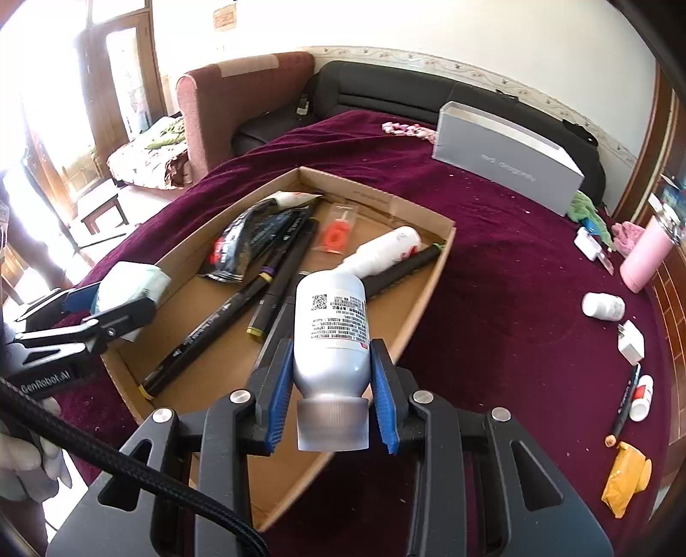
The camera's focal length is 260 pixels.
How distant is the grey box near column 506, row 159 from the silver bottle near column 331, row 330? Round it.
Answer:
That's roughly 44 cm.
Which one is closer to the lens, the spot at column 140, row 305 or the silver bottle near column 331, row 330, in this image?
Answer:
The silver bottle near column 331, row 330 is the nearer one.
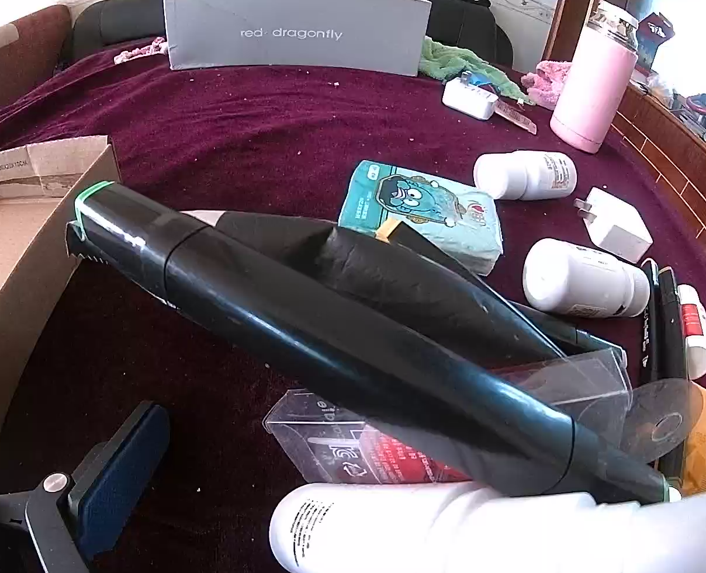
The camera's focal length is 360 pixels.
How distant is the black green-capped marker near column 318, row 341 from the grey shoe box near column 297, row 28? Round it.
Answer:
That's roughly 37 cm.
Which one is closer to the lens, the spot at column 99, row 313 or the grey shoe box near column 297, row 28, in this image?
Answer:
The spot at column 99, row 313 is the nearer one.
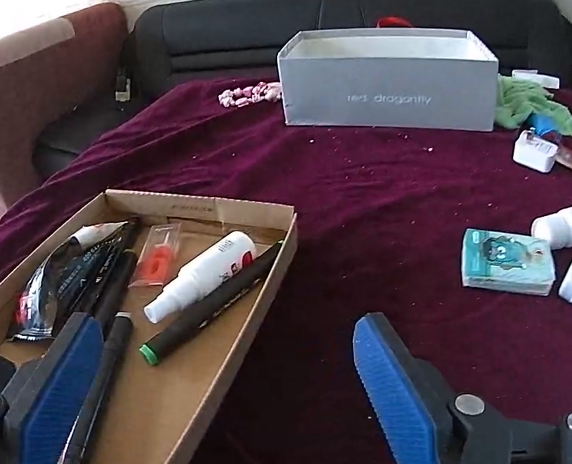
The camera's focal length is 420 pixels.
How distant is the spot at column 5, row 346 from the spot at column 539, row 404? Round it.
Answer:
That's roughly 38 cm.
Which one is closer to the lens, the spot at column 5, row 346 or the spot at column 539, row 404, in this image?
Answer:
The spot at column 539, row 404 is the nearer one.
